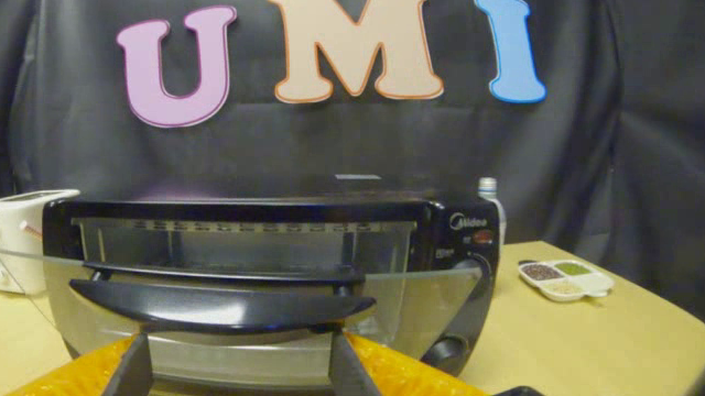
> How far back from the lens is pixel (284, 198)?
approximately 23.7 centimetres
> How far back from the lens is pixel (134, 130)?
approximately 71.1 centimetres
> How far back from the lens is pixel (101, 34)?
approximately 65.5 centimetres
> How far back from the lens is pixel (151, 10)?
approximately 65.8 centimetres
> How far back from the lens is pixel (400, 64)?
approximately 71.4 centimetres
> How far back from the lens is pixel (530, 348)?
approximately 36.4 centimetres
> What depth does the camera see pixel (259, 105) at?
approximately 70.9 centimetres
